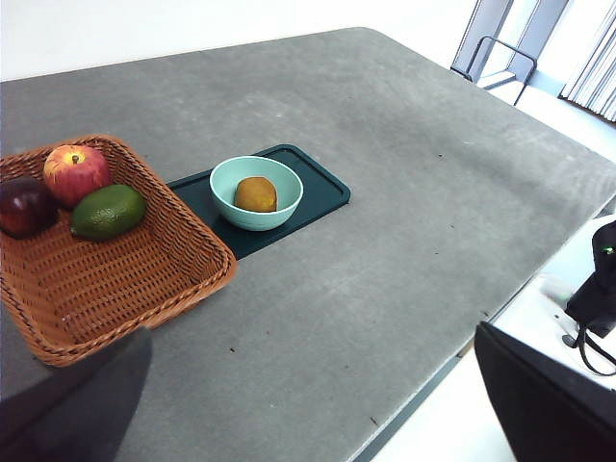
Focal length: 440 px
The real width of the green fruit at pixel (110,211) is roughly 2.2 inches.
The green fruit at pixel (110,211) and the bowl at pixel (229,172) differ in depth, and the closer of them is the green fruit.
